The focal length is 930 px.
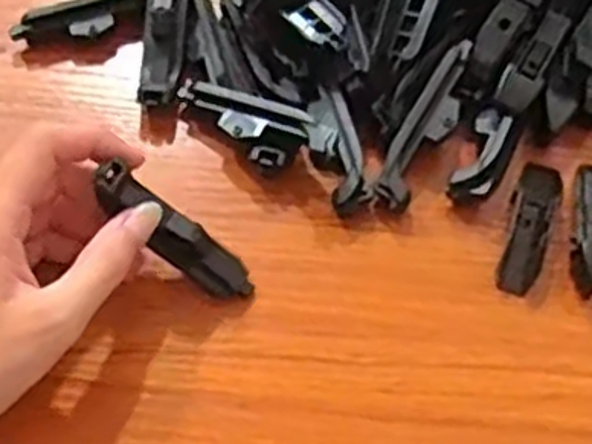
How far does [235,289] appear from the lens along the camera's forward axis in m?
0.36

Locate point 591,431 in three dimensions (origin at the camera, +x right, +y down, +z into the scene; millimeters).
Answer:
(104, 75, 350)

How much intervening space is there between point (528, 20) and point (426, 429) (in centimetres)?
17.3

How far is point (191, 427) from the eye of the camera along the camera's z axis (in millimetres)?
339

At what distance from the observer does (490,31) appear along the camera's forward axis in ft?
1.30

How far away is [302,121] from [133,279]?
9.0cm

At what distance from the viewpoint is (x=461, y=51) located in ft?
1.29

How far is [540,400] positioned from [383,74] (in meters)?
0.14

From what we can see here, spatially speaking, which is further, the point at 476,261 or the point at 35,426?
the point at 476,261

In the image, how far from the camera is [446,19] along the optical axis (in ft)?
1.30

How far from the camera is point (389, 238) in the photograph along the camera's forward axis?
38.1 cm

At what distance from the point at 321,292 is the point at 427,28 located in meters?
0.12

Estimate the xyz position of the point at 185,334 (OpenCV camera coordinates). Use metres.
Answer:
(-0.042, 0.043, 0.355)

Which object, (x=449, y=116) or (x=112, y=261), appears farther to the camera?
(x=449, y=116)

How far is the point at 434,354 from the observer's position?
35.9 centimetres

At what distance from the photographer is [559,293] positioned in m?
0.37

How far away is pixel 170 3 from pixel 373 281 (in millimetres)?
145

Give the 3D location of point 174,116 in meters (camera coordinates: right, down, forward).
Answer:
(-0.052, -0.045, 0.399)

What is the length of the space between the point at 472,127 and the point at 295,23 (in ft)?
0.28

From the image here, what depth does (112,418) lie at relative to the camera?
33.7cm

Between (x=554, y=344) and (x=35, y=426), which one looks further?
(x=554, y=344)
